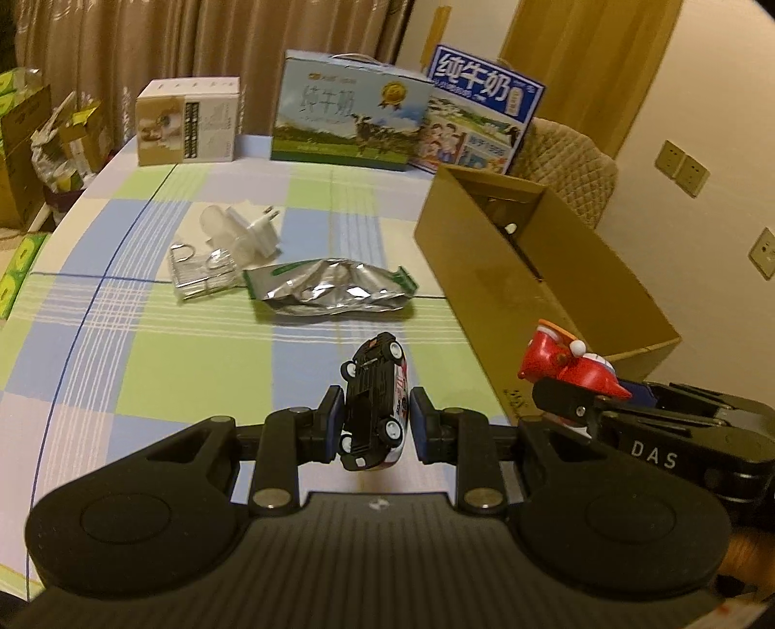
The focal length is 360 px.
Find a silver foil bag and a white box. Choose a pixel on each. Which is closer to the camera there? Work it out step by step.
Silver foil bag: at (334, 285), depth ~ 38.7 cm
White box: at (187, 119), depth ~ 48.0 cm
Comparison: 38.7 < 48.0
Closer: silver foil bag
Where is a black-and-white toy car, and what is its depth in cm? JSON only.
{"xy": [372, 438], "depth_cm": 13.5}
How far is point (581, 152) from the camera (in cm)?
78.1
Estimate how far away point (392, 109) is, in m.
0.590
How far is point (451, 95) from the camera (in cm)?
61.3
